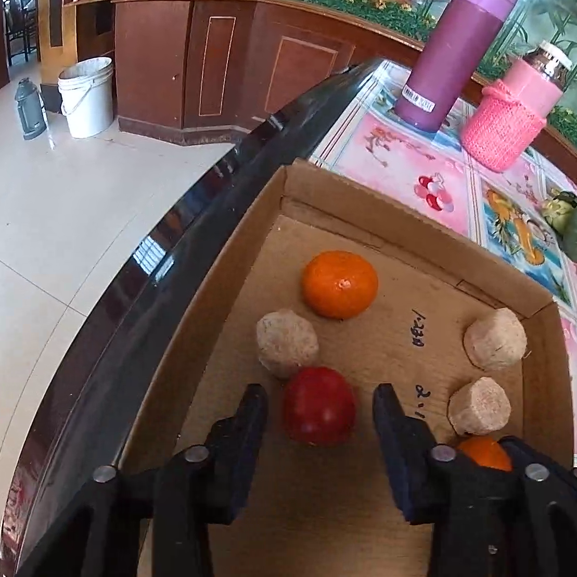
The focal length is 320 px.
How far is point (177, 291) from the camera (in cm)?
15.2
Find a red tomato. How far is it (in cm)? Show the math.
Position in the image: (317, 407)
Endpoints: (319, 367), (319, 445)
Size in the image = 445 - 367 = 78 px
Actual size ≈ 3.0 cm
Depth = focal length · actual size / size in the image = 320 · 3.0 / 78 = 12.3 cm
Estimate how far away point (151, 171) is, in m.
1.126
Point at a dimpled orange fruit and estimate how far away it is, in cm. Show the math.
Position in the image: (341, 283)
Endpoints: (302, 285), (377, 285)
Size in the image = 377 - 302 = 75 px
Actual size ≈ 3.6 cm
Depth = focal length · actual size / size in the image = 320 · 3.6 / 75 = 15.4 cm
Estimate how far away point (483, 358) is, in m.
0.167
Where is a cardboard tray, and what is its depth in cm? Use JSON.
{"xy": [320, 553], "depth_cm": 10.7}
